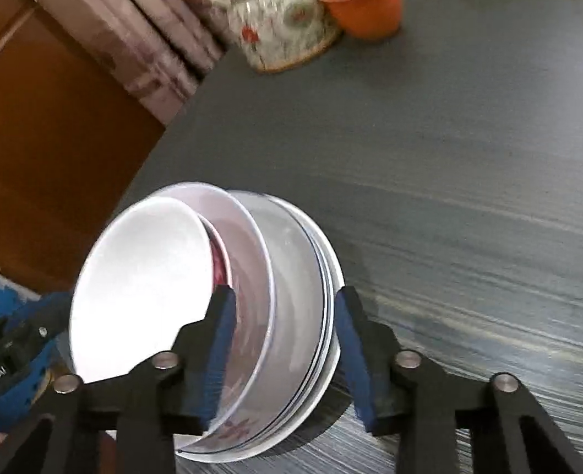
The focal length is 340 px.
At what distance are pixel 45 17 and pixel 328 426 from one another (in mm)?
940

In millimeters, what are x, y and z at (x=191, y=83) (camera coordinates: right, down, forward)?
(-237, -360, 722)

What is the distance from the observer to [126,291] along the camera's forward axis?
0.584 feet

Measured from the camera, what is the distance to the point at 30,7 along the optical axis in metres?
0.482

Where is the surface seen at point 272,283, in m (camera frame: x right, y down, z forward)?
(-0.008, 0.020, 0.142)

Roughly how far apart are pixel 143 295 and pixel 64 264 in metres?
0.842

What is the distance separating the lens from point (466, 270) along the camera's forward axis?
0.180 m

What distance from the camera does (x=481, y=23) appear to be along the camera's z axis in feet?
0.820

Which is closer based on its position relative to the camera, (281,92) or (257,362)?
(257,362)

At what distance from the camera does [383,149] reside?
244 mm

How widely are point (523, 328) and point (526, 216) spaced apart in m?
0.069

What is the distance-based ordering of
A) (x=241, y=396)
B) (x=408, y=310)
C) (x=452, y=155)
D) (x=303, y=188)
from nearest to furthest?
(x=241, y=396) < (x=408, y=310) < (x=452, y=155) < (x=303, y=188)

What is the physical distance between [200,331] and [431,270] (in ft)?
0.479

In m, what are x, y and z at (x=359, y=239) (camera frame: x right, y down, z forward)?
(0.045, 0.002, 0.222)

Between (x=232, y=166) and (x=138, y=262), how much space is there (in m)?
0.160

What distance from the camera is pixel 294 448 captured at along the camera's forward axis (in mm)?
178

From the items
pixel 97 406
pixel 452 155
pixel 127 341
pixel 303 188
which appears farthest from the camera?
pixel 303 188

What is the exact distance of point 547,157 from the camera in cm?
17.8

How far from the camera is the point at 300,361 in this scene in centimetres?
15.1

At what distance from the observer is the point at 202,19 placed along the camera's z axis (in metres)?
0.673

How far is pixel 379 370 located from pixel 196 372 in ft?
0.148

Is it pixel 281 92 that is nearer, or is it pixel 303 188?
pixel 303 188

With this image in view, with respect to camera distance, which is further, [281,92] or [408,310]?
[281,92]
